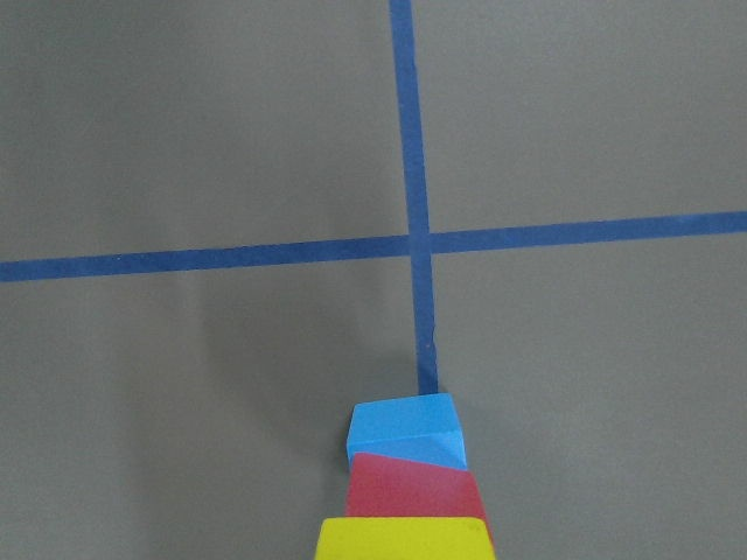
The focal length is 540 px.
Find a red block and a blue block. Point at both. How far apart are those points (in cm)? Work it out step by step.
Red block: pixel (390, 487), depth ~ 19.8 cm
Blue block: pixel (395, 438), depth ~ 22.1 cm
Gap across the image ~ 1.2 cm
Depth gap = 22.1 - 19.8 = 2.3 cm
Distance = sqrt(gap across the image**2 + depth gap**2) = sqrt(1.2**2 + 2.3**2) = 2.6 cm
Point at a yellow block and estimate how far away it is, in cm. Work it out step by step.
Position in the image: (346, 537)
Opposite edges: (320, 538), (488, 538)
Size in pixels = 488 - 320 = 168 px
Real size ~ 4.9 cm
Distance = focal length * real size / size in pixels = 540 * 4.9 / 168 = 15.8 cm
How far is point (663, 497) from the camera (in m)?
0.274
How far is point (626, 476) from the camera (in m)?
0.273
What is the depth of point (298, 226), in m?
0.261
